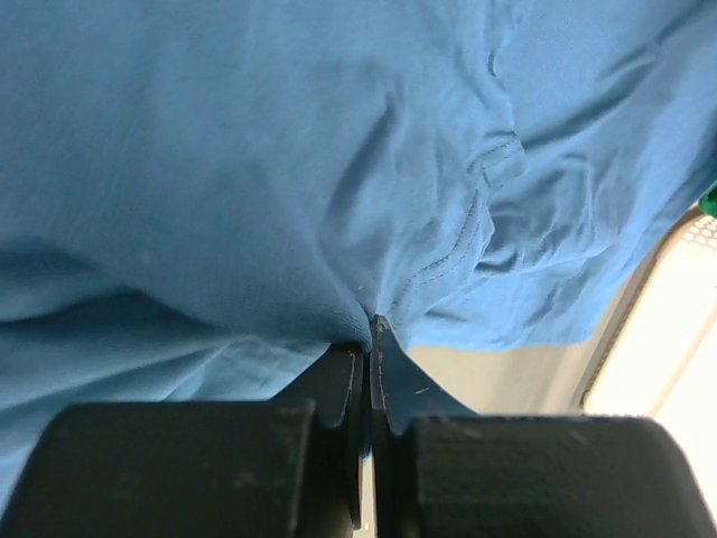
> From the camera, how far is the surface at <465, 478>?
3.0cm.
> Which has the larger depth value, the surface at <305, 191> or the surface at <19, 269>?
The surface at <305, 191>.
> Please tell me the depth of the surface at <357, 55> as seen from the camera.
14.1cm.
> From where the camera is, is the surface at <38, 92> the more distant one compared to the surface at <251, 324>? Yes or no?
No.
> From where this photo was taken, how far away is the surface at <154, 83>?
10.8cm.
> In the actual world, the surface at <154, 83> is how far from the surface at <19, 269>?
5.7cm.
